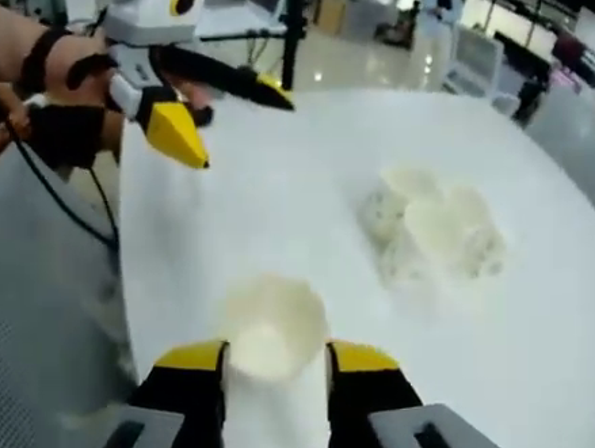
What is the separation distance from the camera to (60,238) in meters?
0.21

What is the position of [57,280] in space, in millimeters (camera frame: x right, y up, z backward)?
(-211, -53, -186)

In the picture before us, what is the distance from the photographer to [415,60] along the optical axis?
2484 millimetres

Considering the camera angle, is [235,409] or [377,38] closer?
[235,409]

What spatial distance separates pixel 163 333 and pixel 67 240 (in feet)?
0.44

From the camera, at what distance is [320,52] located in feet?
11.32

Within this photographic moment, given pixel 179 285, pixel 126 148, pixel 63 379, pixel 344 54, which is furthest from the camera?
pixel 344 54

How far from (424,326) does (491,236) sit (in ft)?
0.40

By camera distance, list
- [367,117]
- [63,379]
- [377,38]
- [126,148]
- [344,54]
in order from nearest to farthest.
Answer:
[63,379] < [126,148] < [367,117] < [344,54] < [377,38]

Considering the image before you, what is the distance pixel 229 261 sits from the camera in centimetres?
29.4

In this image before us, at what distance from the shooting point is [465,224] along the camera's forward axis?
0.894 feet

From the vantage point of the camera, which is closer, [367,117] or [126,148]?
[126,148]

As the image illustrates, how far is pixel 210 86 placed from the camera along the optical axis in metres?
0.24

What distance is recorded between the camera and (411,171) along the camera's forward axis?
12.18 inches

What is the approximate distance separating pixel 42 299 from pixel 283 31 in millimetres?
558

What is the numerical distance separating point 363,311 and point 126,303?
23.8 cm

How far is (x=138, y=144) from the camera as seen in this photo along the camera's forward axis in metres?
0.41

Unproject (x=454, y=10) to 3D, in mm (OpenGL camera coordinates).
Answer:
(1570, 2007, -1876)

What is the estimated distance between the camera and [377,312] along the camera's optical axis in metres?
0.28

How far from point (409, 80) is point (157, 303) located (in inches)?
126.68

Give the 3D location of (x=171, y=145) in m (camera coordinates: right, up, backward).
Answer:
(-0.072, 0.045, -0.151)

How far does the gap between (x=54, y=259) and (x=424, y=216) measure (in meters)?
0.35
